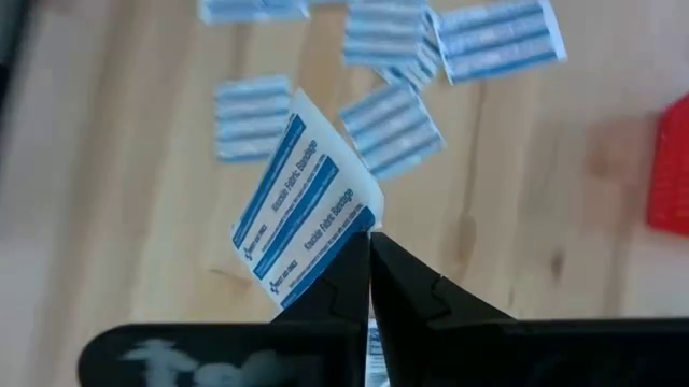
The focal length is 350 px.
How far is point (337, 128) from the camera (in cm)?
27.0
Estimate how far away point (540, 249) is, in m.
0.25
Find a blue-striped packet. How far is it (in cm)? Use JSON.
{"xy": [498, 38], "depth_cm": 26.6}
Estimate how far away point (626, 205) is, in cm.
24.9
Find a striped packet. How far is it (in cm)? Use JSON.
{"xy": [391, 128], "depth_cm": 26.7}
